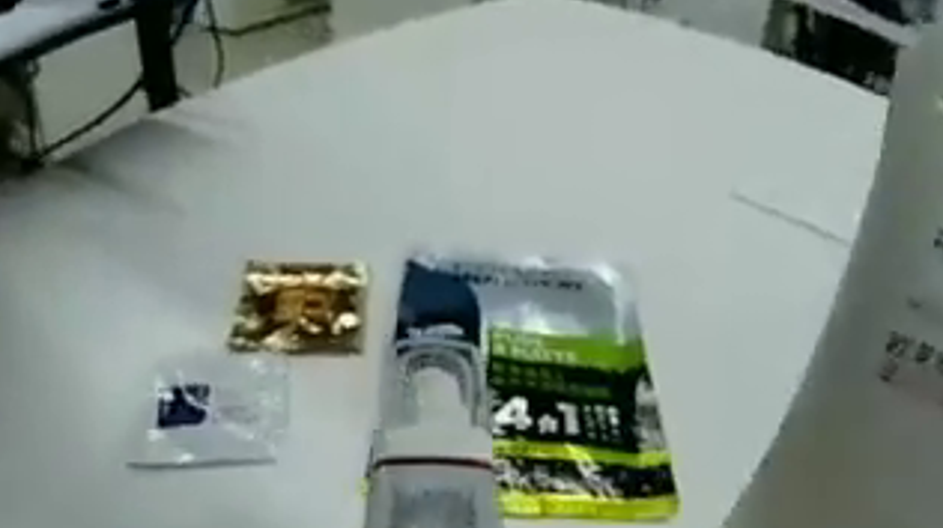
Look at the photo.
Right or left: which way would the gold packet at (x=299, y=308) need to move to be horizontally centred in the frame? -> right
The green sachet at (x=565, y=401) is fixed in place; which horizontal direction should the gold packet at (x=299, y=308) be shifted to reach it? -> right
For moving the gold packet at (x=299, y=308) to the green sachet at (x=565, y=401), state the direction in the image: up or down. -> down
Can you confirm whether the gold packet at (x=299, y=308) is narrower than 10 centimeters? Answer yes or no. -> Yes.
